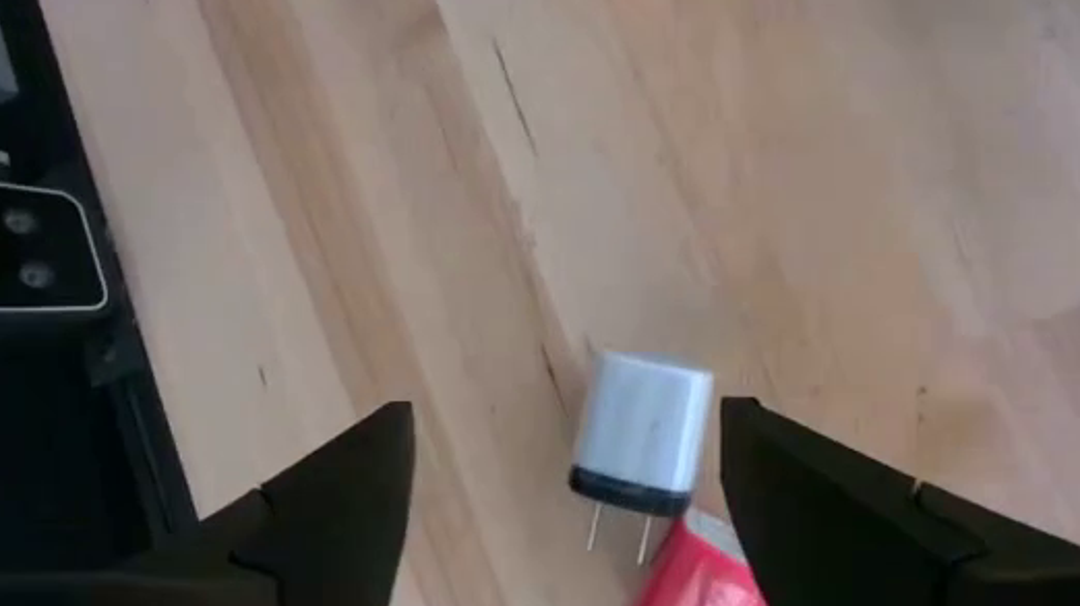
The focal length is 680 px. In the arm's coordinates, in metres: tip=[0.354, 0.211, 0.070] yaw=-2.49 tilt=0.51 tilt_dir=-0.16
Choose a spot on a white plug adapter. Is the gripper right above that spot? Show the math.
White plug adapter: at (642, 435)
Going straight down, the gripper lands at: (646, 399)
Error right in the image ≈ 0.000 m
Error up in the image ≈ -0.009 m
Image right, in the arm's axes = (cos(yaw), sin(yaw)) = (cos(-2.49), sin(-2.49)) = (-0.795, -0.606)
Image up, in the arm's axes = (-sin(yaw), cos(yaw)) = (0.606, -0.795)
Move = error right × image right + error up × image up = 0.000 × (-0.795, -0.606) + (-0.009) × (0.606, -0.795) = (-0.005, 0.007) m
New position = tip + move = (0.354, 0.211) + (-0.005, 0.007) = (0.349, 0.218) m
Length of the move = √((-0.005)² + 0.007²) = 0.009 m
Lined up (within 0.02 m)? 0.009 < 0.02, so yes
